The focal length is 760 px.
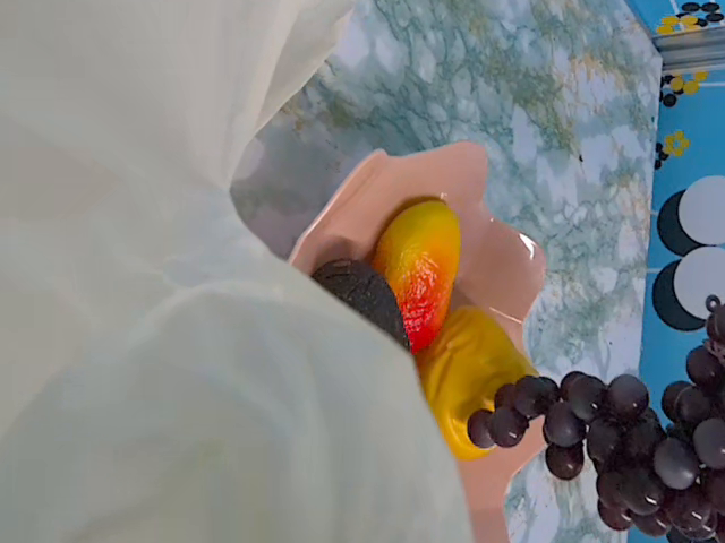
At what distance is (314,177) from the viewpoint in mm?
414

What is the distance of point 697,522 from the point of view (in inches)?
13.32

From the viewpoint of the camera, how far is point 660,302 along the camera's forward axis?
33.29 inches

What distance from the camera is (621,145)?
74.6cm

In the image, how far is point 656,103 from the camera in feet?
2.732

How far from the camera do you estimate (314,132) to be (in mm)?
412

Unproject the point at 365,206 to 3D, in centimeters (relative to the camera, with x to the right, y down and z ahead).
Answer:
(0.4, -3.4, 39.7)

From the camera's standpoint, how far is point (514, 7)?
577 mm

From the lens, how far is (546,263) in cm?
63.2

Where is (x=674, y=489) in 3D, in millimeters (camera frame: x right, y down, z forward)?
(137, 86, 333)

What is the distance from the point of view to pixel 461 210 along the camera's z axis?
1.453 feet

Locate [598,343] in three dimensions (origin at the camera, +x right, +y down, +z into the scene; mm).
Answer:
(227, 59, 716)
